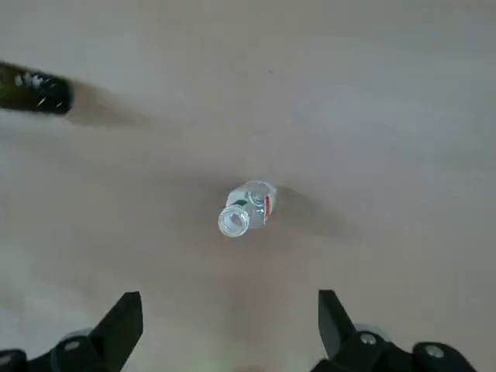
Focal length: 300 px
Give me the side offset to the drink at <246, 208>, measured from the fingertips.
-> right: 0.4 cm
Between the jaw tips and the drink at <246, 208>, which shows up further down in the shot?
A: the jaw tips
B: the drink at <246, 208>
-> A: the jaw tips
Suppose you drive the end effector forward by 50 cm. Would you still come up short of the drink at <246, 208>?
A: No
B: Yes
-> A: No
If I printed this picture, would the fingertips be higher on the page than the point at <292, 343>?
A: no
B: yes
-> B: yes
